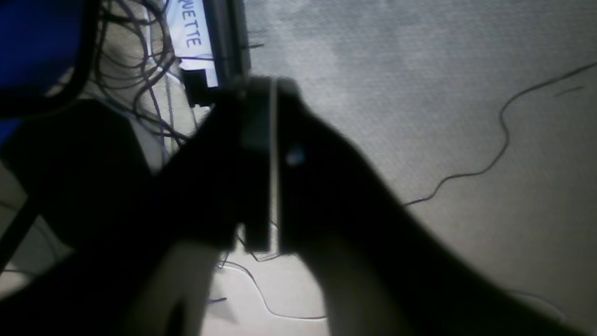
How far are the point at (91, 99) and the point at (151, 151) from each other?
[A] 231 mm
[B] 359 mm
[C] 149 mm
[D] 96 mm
C
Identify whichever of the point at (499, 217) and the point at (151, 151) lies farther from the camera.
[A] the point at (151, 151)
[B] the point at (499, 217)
B
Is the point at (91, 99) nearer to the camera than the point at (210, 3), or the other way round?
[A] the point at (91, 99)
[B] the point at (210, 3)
B
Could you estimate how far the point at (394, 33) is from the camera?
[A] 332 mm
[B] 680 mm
B
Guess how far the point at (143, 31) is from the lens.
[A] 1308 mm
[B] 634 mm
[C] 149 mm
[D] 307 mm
B
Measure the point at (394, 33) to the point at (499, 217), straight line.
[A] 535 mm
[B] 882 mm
A
